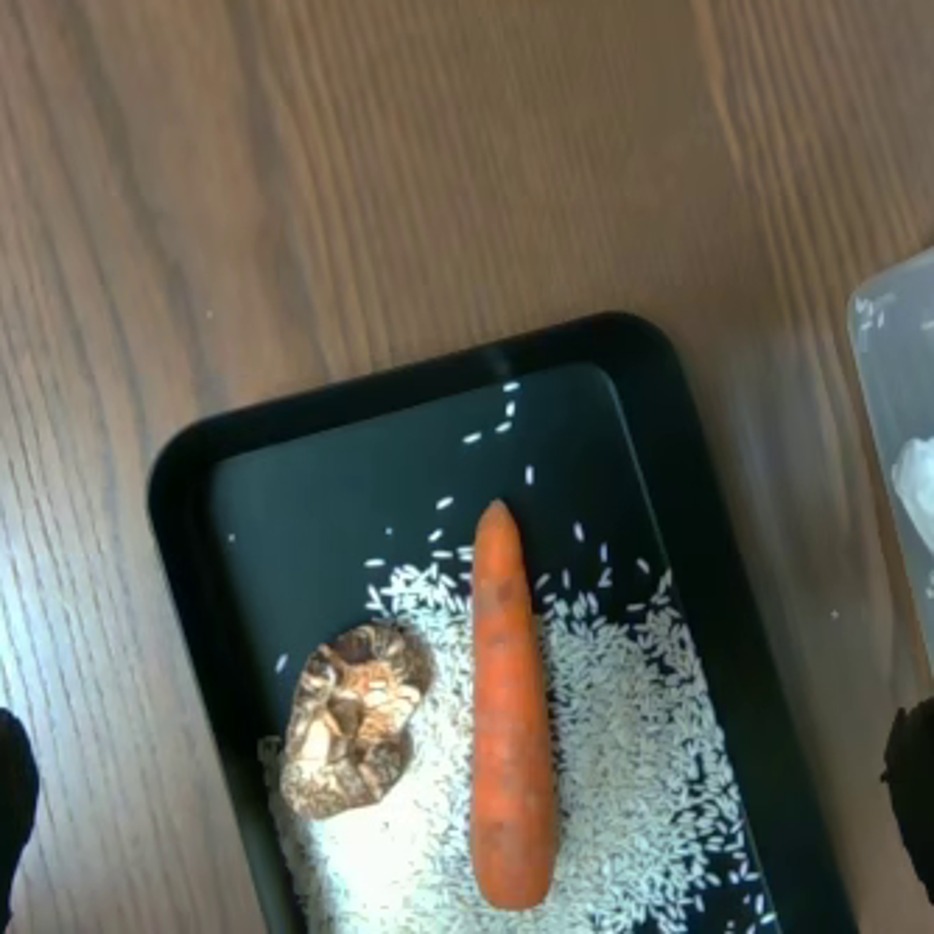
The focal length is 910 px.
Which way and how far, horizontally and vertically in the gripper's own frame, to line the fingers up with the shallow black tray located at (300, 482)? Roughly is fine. left by 6 cm / down by 9 cm
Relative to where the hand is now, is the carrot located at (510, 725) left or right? right
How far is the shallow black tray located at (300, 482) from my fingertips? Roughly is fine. 24 cm
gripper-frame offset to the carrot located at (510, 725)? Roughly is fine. right by 2 cm / down by 15 cm / forward by 16 cm
